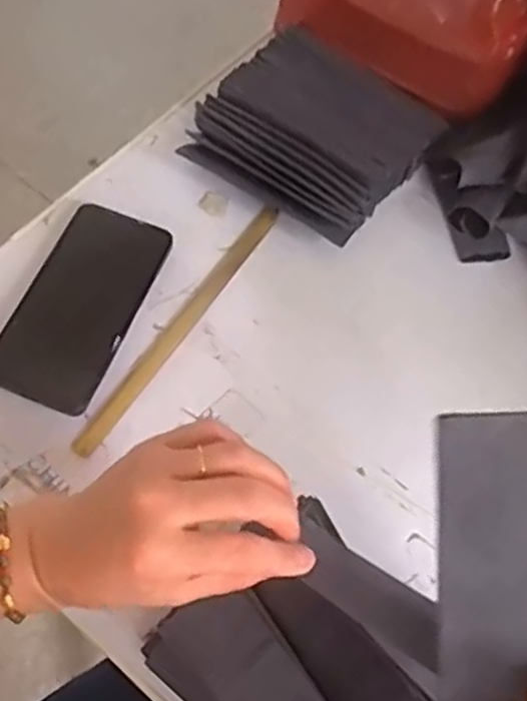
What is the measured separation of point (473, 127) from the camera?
654 millimetres

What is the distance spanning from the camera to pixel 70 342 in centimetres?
53.5

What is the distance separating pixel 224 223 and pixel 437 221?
0.550 feet

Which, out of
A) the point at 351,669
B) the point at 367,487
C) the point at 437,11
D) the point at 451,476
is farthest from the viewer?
the point at 437,11

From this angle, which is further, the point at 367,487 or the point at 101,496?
the point at 367,487

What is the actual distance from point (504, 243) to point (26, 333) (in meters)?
0.36

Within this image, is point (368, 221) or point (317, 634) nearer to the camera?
point (317, 634)

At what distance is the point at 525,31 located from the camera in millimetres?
601

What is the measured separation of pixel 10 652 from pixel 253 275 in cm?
87.4

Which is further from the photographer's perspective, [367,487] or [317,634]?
[367,487]

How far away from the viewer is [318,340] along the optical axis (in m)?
0.58

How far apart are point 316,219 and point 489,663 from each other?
37.8 centimetres

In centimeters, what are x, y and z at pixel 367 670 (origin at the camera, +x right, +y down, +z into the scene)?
(5.7, 17.6, 41.9)

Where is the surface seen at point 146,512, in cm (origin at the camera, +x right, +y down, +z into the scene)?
(-5.1, 7.1, 33.6)

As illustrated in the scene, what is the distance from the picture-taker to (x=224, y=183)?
25.02 inches

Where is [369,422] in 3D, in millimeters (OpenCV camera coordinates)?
(74, 51, 555)

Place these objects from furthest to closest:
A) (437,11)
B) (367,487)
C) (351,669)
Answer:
1. (437,11)
2. (367,487)
3. (351,669)

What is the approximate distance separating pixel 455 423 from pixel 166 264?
0.32 m

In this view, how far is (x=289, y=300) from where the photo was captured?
23.46 inches

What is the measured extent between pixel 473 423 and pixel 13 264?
372 millimetres

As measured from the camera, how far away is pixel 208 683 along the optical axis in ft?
1.38

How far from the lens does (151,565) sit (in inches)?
13.14

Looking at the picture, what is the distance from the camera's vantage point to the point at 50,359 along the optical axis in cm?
53.0
